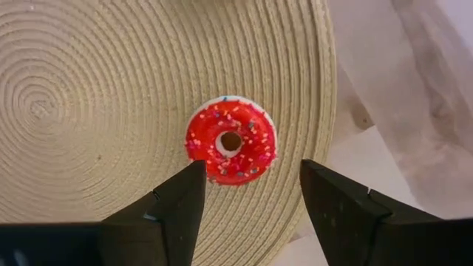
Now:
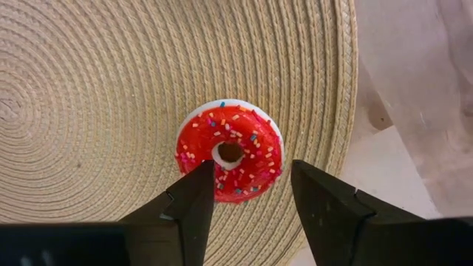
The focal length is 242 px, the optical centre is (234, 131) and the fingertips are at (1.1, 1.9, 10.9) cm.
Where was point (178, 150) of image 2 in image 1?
[187, 138]
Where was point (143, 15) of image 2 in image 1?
[159, 29]
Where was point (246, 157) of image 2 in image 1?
[245, 144]
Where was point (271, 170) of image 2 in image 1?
[266, 153]
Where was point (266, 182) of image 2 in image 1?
[263, 165]
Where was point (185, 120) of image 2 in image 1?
[193, 114]
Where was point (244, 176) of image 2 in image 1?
[245, 160]
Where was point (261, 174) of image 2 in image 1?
[258, 157]
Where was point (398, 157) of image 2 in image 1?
[380, 153]
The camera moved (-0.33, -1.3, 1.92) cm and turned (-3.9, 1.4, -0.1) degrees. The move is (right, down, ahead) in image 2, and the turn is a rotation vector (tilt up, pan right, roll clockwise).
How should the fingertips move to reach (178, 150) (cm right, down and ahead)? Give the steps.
Match in image 1: (187, 138)
Lens distortion: small
Without the rotation = (187, 138) rotated by (3.9, -1.4, 0.1) degrees = (181, 121)
Disparity in y = 121 - 150 = -29 px
Pixels from centre = 121 - 131 = -10 px
Depth = (focal length · move down - pixels from centre · move ahead) / disparity = (242 · (-1.3) - (-10) · 1.92) / (-29) = (-314.6 - (-19.2)) / (-29) = -295.4 / (-29) = 10.2 cm
Right of the camera = (x - centre x) · depth / focal length = (178 - 234) · 10.2 / 242 = -2.4 cm
Down from the camera = (y - centre y) · depth / focal length = (150 - 131) · 10.2 / 242 = 0.8 cm
Offset = (right, down, depth) - fingertips = (-2.4, 0.8, 10.2) - (1.1, 1.9, 10.9) = (-3.5, -1.1, -0.7) cm
If I closed now, would that point be between the fingertips? maybe
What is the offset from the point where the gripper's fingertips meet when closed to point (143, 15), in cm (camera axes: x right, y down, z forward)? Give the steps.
Match in image 1: (159, 29)
Lens distortion: small
Without the rotation = (159, 29) rotated by (3.9, -1.4, 0.1) degrees = (150, 8)
Disparity in x = 150 - 143 = 7 px, too small to triangulate
Estimated depth ≈ 11.0 cm
Right of the camera = (x - centre x) · depth / focal length = (143 - 234) · 11.0 / 242 = -4.1 cm
Down from the camera = (y - centre y) · depth / focal length = (15 - 131) · 11.0 / 242 = -5.3 cm
Offset = (right, down, depth) - fingertips = (-4.1, -5.3, 11.0) - (1.1, 1.9, 10.9) = (-5.2, -7.2, 0.1) cm
If I closed now, would that point be between the fingertips? no
